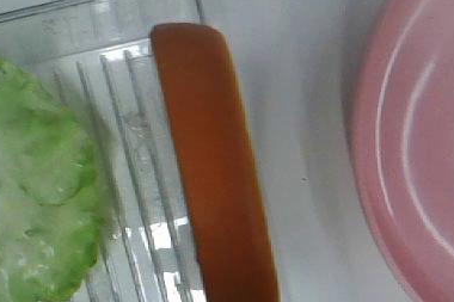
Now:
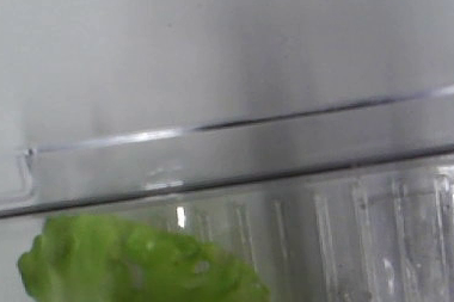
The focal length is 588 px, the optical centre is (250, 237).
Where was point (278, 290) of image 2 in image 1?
[87, 120]
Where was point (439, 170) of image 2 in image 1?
hidden
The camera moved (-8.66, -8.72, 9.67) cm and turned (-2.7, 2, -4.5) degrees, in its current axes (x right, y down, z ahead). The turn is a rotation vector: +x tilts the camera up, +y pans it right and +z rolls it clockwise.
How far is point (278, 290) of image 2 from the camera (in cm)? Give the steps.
Same point in image 1: (87, 120)
Lens distortion: small
Corrected for the turn = (87, 120) rotated by (2.7, -2, 4.5) degrees = (74, 76)
Parallax in y = 76 - 290 = -214 px
Pixels from centre = 76 - 237 = -161 px
Depth = (focal length × move down - pixels from centre × move ahead) / parallax = (588 × (-8.72) - (-161) × 9.67) / (-214) = (-5127.36 - (-1556.87)) / (-214) = -3570.49 / (-214) = 16.7 cm
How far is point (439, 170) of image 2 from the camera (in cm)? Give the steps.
Same point in image 1: hidden, so can't triangulate
Depth ≈ 16.4 cm
